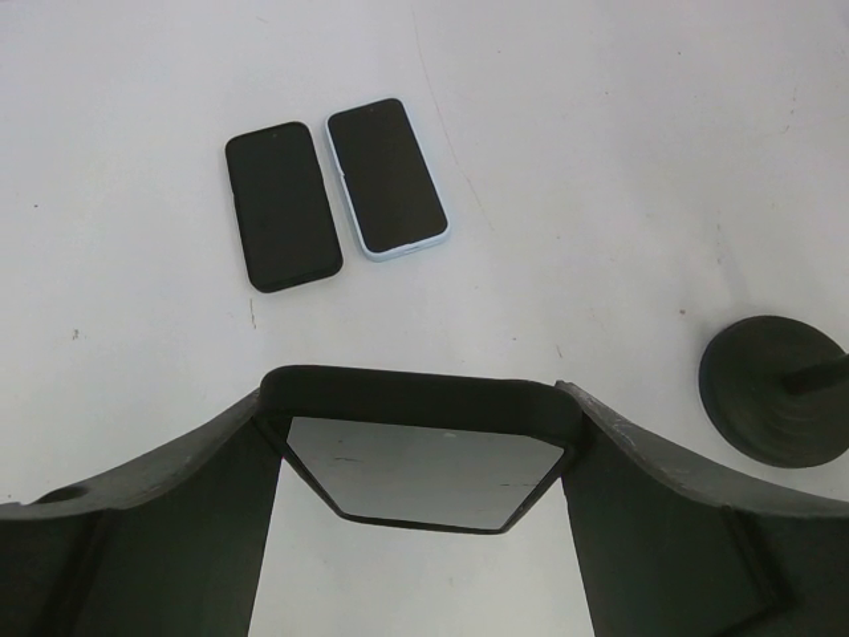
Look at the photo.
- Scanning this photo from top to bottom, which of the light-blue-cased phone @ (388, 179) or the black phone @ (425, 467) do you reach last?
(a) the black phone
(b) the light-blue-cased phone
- a
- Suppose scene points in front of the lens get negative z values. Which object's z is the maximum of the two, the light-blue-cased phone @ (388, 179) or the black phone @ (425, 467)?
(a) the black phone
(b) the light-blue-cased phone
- a
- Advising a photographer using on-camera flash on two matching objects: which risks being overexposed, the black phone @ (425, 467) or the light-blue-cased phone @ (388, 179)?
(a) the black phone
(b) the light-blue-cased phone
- a
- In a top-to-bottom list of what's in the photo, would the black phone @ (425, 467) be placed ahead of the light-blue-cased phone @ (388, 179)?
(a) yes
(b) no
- b
